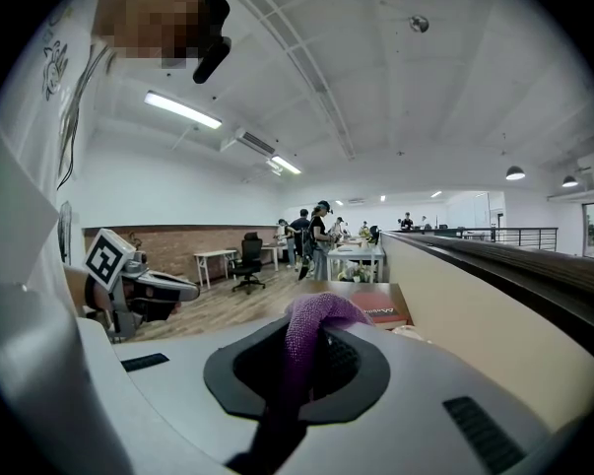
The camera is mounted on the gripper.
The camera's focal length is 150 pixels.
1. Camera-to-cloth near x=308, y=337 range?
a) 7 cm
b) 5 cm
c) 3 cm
a) 7 cm
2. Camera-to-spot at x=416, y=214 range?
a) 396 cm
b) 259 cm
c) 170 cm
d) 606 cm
a) 396 cm
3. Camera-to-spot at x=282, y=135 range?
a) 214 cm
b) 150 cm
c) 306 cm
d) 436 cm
c) 306 cm
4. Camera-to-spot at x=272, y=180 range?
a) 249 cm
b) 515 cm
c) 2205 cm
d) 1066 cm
b) 515 cm
